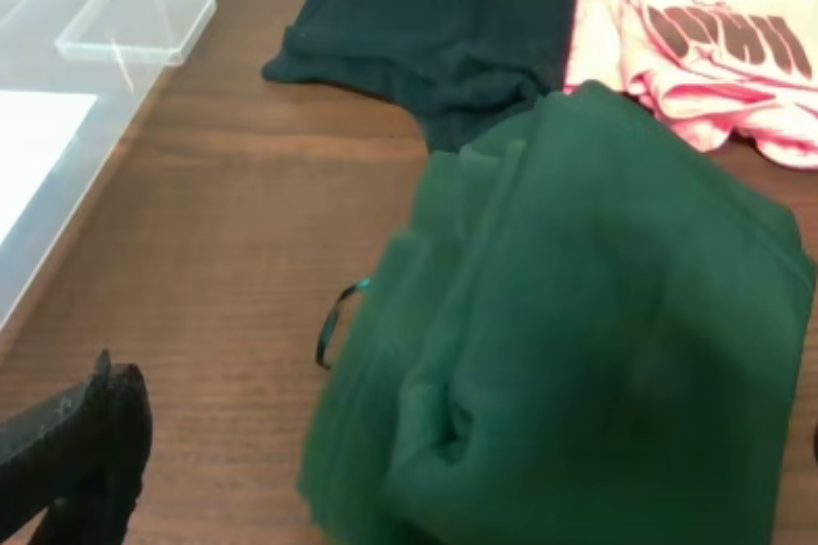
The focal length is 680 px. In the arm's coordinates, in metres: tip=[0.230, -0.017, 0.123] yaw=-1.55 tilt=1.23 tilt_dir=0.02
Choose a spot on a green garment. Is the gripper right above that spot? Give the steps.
Green garment: pixel (551, 418)
Spot straight below the gripper: below the image
Gap right in the image: about 0.018 m
Gap up in the image: about 0.037 m
Image right, in the arm's axes = (cos(yaw), sin(yaw)) = (cos(-1.55), sin(-1.55)) = (0.021, -1.000)
Image up, in the arm's axes = (-sin(yaw), cos(yaw)) = (1.000, 0.021)
Move = gap right * image right + gap up * image up = 0.018 * (0.021, -1.000) + 0.037 * (1.000, 0.021) = (0.037, -0.017) m
New position = tip + move = (0.230, -0.017) + (0.037, -0.017) = (0.267, -0.034) m
Length of the move = sqrt(0.037^2 + (-0.017)^2) = 0.041 m
Lined up (within 0.02 m)? 0.041 >= 0.02, so no
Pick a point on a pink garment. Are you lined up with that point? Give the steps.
Pink garment: pixel (708, 34)
Spot straight below the gripper: below the image
Gap right in the image: about 0.107 m
Gap up in the image: about 0.238 m
Image right, in the arm's axes = (cos(yaw), sin(yaw)) = (cos(-1.55), sin(-1.55)) = (0.021, -1.000)
Image up, in the arm's axes = (-sin(yaw), cos(yaw)) = (1.000, 0.021)
Move = gap right * image right + gap up * image up = 0.107 * (0.021, -1.000) + 0.238 * (1.000, 0.021) = (0.240, -0.102) m
New position = tip + move = (0.230, -0.017) + (0.240, -0.102) = (0.470, -0.119) m
Length of the move = sqrt(0.240^2 + (-0.102)^2) = 0.261 m
Lined up (within 0.02 m)? 0.261 >= 0.02, so no
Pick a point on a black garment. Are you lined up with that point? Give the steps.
Black garment: pixel (430, 26)
Spot straight below the gripper: below the image
Gap right in the image: about -0.029 m
Gap up in the image: about 0.276 m
Image right, in the arm's axes = (cos(yaw), sin(yaw)) = (cos(-1.55), sin(-1.55)) = (0.021, -1.000)
Image up, in the arm's axes = (-sin(yaw), cos(yaw)) = (1.000, 0.021)
Move = gap right * image right + gap up * image up = -0.029 * (0.021, -1.000) + 0.276 * (1.000, 0.021) = (0.275, 0.035) m
New position = tip + move = (0.230, -0.017) + (0.275, 0.035) = (0.505, 0.018) m
Length of the move = sqrt(0.275^2 + 0.035^2) = 0.277 m
Lined up (within 0.02 m)? 0.277 >= 0.02, so no
